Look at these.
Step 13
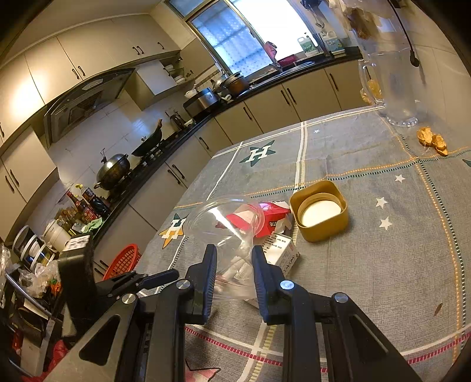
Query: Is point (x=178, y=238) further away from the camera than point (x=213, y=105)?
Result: No.
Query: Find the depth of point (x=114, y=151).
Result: 1304 millimeters.
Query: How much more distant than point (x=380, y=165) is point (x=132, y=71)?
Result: 807 millimeters.
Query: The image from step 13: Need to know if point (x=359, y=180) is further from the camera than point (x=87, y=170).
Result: No.
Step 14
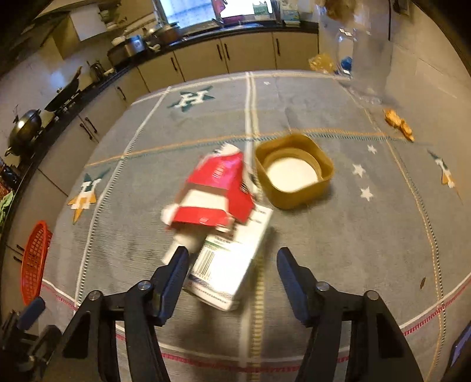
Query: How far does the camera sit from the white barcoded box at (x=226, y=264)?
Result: 109 millimeters.
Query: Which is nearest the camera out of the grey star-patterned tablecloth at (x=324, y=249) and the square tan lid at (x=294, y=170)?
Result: The grey star-patterned tablecloth.
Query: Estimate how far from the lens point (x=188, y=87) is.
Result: 367 millimeters.
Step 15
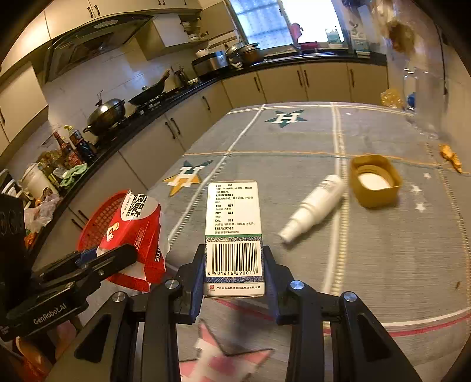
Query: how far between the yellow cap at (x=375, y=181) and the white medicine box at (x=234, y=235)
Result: 208 millimeters.
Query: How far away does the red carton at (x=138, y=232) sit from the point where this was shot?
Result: 144 millimeters.
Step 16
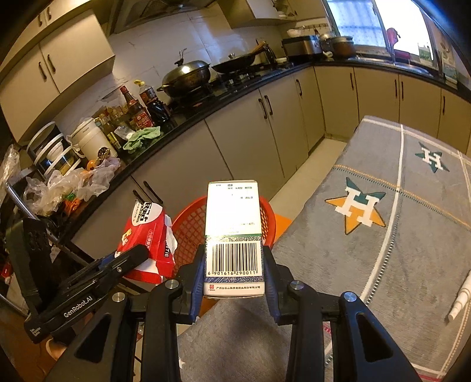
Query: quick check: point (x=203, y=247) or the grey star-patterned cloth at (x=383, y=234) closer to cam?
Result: Point (x=203, y=247).
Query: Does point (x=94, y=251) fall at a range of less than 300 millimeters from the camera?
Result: No.
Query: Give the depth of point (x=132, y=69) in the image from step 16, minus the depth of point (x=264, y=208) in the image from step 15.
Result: 548 millimeters.
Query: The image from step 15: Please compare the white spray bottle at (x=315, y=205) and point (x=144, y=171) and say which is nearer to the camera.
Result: The white spray bottle at (x=315, y=205).
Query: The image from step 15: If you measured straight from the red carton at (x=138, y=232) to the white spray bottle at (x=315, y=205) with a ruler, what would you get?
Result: 170 millimeters.
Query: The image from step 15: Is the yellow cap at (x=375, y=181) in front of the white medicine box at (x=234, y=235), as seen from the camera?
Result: No.
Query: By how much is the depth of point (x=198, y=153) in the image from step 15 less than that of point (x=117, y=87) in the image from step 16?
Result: 380 millimeters.
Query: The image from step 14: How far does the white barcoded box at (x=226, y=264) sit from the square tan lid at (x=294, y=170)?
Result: 117 millimeters.
